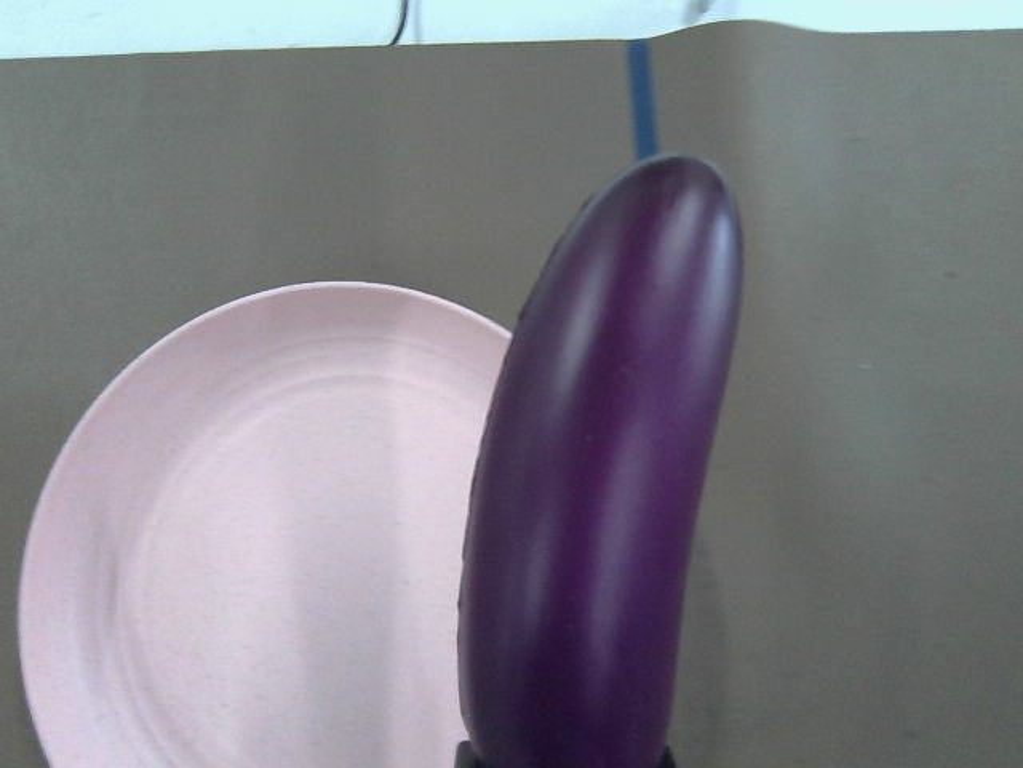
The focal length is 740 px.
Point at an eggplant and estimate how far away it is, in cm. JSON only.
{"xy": [606, 482], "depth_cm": 11.4}
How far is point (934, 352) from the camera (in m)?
0.321
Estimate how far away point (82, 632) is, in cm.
29.4
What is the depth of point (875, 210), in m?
0.338
